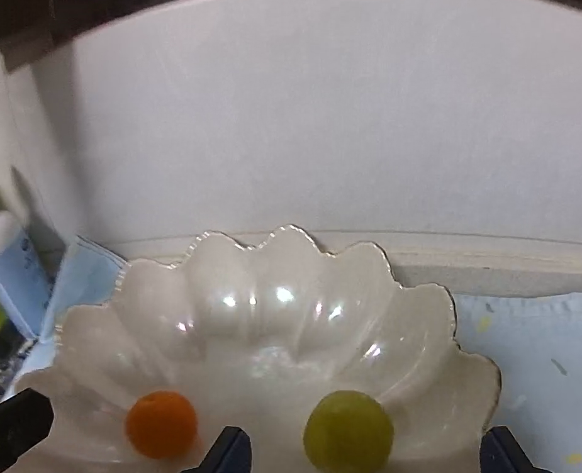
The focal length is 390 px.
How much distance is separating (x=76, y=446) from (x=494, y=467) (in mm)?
244

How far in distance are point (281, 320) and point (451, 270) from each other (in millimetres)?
136

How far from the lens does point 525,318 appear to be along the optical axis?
25.8 cm

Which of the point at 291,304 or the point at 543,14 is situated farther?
the point at 291,304

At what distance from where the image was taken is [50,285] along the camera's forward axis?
1.103ft

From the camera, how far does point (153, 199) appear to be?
31.0cm

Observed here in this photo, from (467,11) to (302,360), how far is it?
0.256m

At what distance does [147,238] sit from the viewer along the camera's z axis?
33.5cm

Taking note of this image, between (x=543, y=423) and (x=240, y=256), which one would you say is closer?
(x=543, y=423)

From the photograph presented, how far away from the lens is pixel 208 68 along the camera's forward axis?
9.57 inches

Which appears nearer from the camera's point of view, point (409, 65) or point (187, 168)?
point (409, 65)

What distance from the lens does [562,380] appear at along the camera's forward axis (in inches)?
8.17

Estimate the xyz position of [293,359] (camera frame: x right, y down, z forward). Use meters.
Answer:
(0.001, 0.085, 0.262)

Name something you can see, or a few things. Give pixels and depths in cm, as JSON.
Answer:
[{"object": "blue cloth", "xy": [567, 357], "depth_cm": 21.9}, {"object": "scalloped bowl", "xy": [259, 294], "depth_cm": 28.7}]

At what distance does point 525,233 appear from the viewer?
0.881 ft

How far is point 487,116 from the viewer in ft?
0.746

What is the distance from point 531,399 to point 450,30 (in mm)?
247

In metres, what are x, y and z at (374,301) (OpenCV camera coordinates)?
(0.054, 0.042, 0.247)
